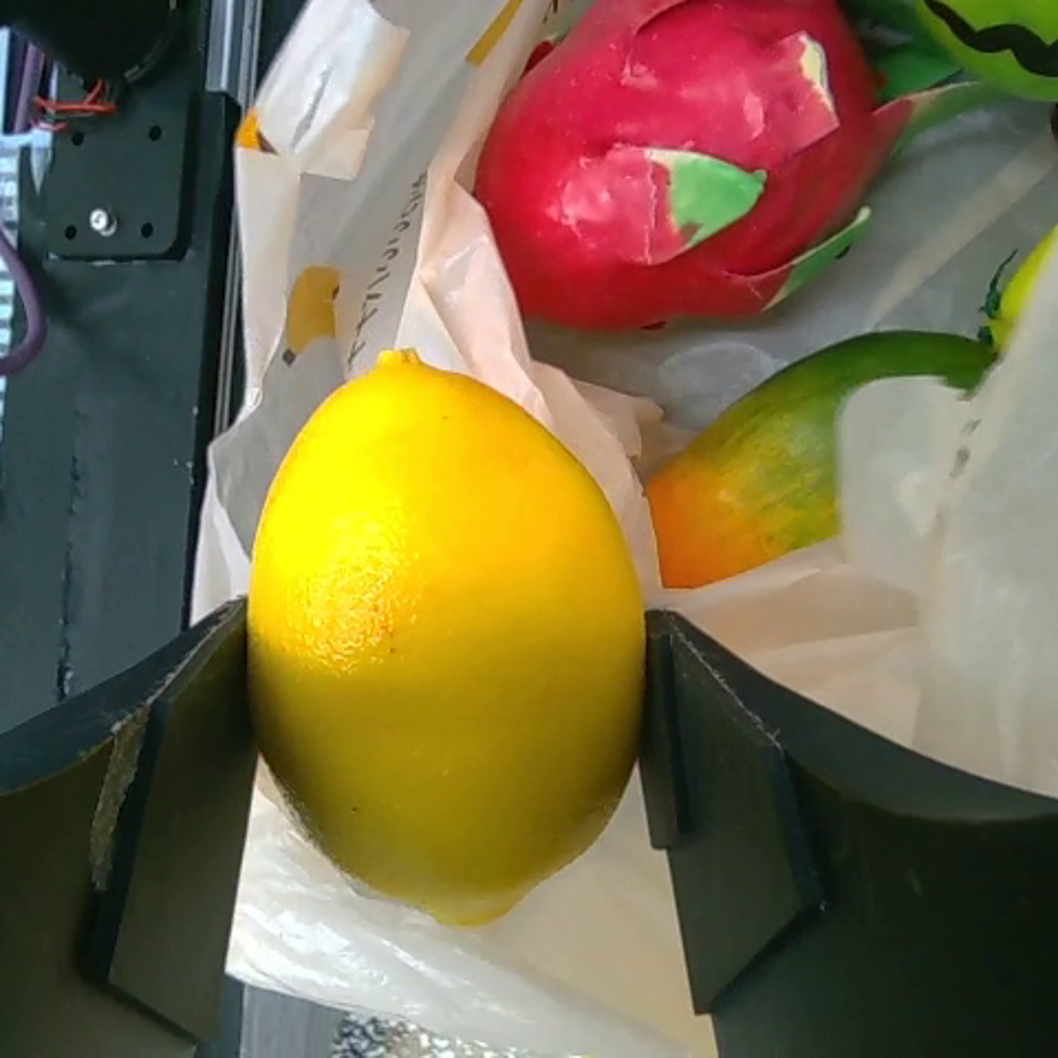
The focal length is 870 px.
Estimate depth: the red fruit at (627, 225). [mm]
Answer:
approximately 215 mm
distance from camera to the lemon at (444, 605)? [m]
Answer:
approximately 0.114 m
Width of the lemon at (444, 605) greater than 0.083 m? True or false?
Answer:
false
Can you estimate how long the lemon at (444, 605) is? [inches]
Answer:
approximately 3.2 in
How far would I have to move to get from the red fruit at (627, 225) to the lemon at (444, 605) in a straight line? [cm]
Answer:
approximately 13.9 cm
